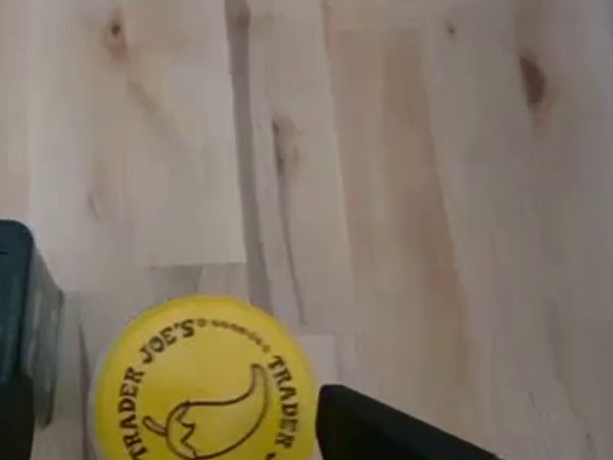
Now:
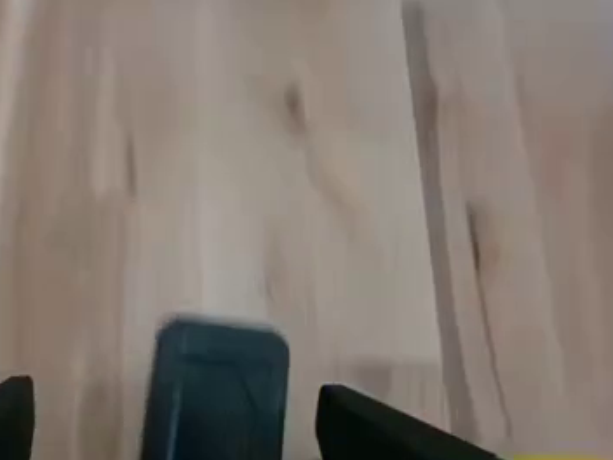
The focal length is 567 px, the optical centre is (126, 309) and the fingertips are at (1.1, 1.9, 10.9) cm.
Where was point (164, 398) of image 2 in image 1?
out of view
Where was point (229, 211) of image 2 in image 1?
[55, 134]
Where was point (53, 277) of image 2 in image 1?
out of view
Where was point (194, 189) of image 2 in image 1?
[22, 114]
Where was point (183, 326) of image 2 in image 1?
out of view
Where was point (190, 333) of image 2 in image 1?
out of view
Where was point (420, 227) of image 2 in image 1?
[230, 139]
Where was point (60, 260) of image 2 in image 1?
out of view
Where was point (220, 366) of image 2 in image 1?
out of view
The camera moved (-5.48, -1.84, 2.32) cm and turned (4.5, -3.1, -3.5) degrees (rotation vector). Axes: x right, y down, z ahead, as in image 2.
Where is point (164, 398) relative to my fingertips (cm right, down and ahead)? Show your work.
Same point in image 1: out of view, so can't triangulate
Depth ~ 13.0 cm
Right of the camera = (x - centre x) * depth / focal length = (164 - 126) * 13.0 / 567 = 0.9 cm
Down from the camera = (y - centre y) * depth / focal length = (398 - 309) * 13.0 / 567 = 2.0 cm
Offset = (right, down, depth) - fingertips = (0.9, 2.0, 13.0) - (1.1, 1.9, 10.9) = (-0.2, 0.1, 2.1) cm
Between the fingers? no
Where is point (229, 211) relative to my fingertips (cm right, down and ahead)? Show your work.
Same point in image 1: (55, 134)
Lens distortion: small
Corrected for the turn = (55, 134) rotated by (-4.5, 3.1, 3.5) degrees = (96, 179)
Shift in x = 96 - 229 = -133 px
Pixels from centre = 96 - 126 = -30 px
Depth = (focal length * move right - pixels from centre * move ahead) / shift = (567 * (-5.48) - (-30) * 2.32) / (-133) = (-3107.16 - (-69.6)) / (-133) = -3037.56 / (-133) = 22.8 cm
Right of the camera = (x - centre x) * depth / focal length = (229 - 126) * 22.8 / 567 = 4.1 cm
Down from the camera = (y - centre y) * depth / focal length = (211 - 309) * 22.8 / 567 = -3.9 cm
Offset = (right, down, depth) - fingertips = (4.1, -3.9, 22.8) - (1.1, 1.9, 10.9) = (3.0, -5.8, 11.9) cm
Between the fingers? no
